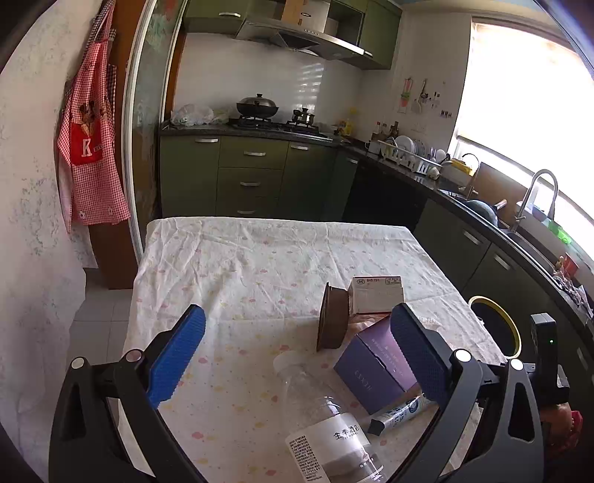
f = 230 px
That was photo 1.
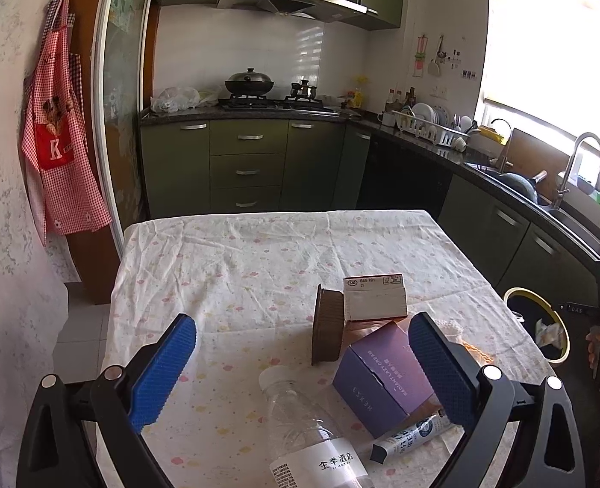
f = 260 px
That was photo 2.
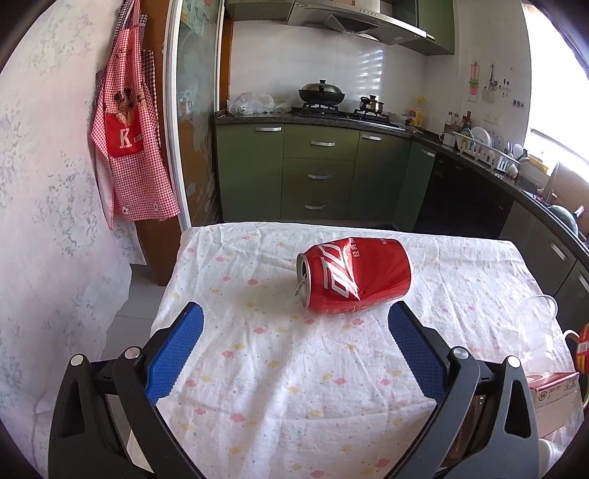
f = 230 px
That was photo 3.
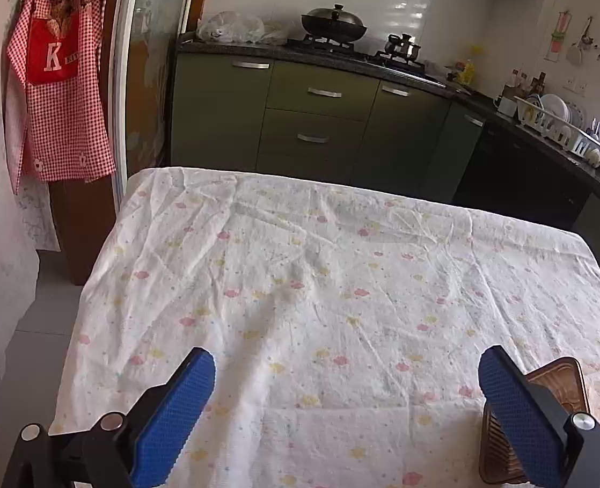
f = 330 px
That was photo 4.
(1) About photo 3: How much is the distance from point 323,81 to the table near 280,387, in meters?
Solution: Roughly 1.670 metres in a straight line.
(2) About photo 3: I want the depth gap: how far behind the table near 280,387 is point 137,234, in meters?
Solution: About 0.705 metres.
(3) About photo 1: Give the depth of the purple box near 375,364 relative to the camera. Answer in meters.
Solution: Depth: 0.182 metres.
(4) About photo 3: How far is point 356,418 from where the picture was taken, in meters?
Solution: Point 356,418 sits about 0.135 metres away.
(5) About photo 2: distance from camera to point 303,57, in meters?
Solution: The camera is 1.694 metres from point 303,57.
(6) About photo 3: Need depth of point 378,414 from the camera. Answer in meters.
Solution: Roughly 0.136 metres.
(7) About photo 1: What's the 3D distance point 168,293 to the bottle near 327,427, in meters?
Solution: Estimated: 0.264 metres.
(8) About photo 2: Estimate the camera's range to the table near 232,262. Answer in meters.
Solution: That's 0.386 metres.
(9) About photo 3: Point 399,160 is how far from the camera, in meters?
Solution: About 1.370 metres.
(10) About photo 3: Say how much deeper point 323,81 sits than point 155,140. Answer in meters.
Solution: Looks like 0.667 metres.
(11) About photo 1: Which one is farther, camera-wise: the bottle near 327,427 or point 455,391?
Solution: The farther one is the bottle near 327,427.
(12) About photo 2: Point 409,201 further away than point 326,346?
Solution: yes
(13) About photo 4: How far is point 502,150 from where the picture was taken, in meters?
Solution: 1.102 metres.
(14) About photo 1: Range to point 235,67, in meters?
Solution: Somewhere near 1.418 metres.
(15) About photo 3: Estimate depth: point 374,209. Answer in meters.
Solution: Point 374,209 sits about 1.591 metres away.
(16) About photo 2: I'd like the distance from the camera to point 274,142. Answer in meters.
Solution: Close to 1.506 metres.
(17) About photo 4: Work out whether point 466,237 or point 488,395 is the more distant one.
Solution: Point 466,237 sits farther back.
